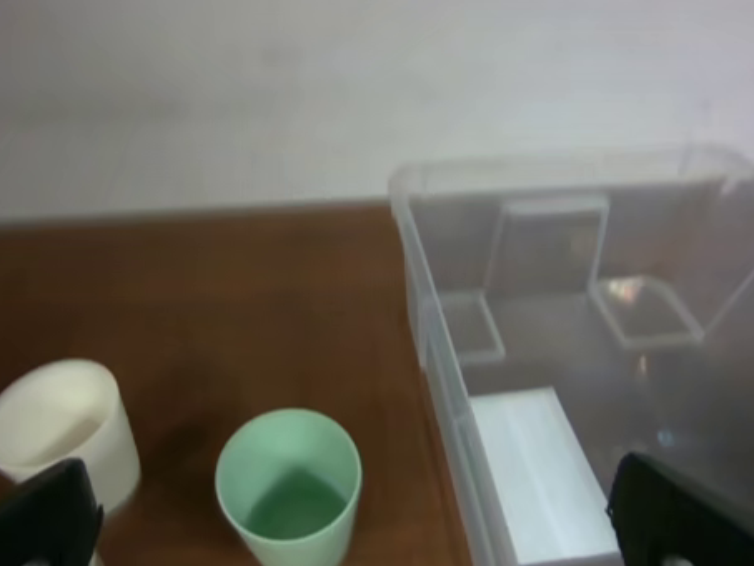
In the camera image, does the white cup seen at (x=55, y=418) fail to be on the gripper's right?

Yes

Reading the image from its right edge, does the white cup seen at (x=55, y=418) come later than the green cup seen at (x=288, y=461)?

Yes

